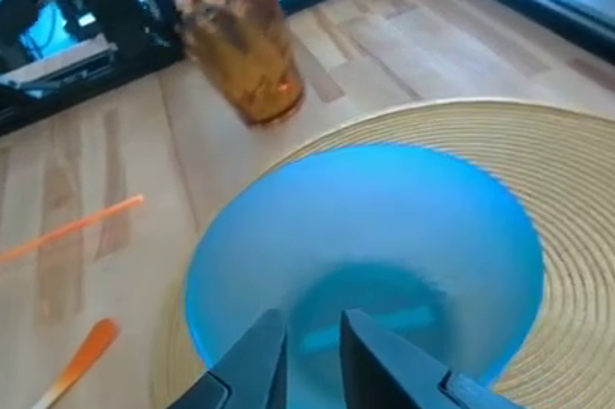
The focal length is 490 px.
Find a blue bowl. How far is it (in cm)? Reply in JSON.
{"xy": [369, 287], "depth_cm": 30.9}
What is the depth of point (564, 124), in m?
0.35
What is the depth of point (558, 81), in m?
0.38
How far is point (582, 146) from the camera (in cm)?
33.3
